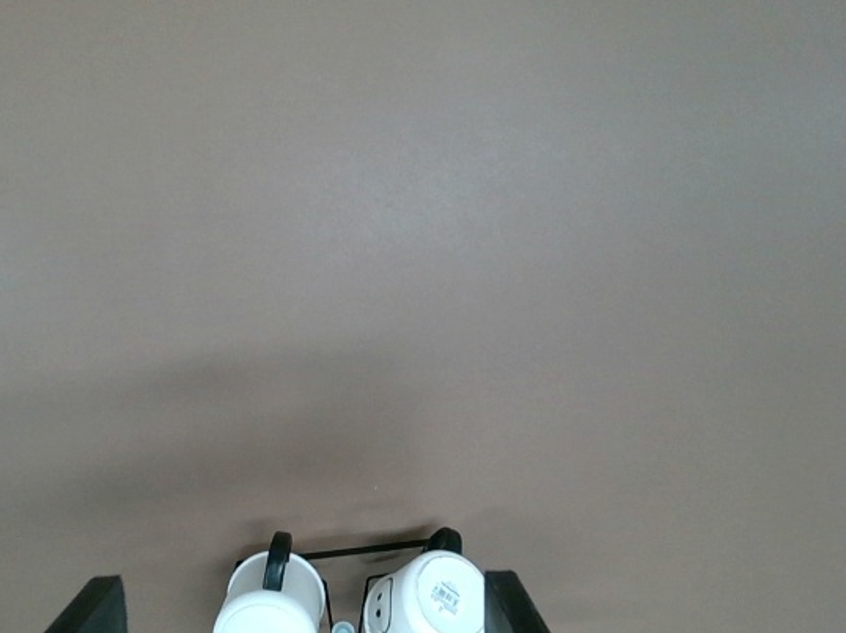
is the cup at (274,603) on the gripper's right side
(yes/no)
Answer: No.
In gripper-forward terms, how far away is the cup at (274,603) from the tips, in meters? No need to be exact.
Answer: 0.32 meters.
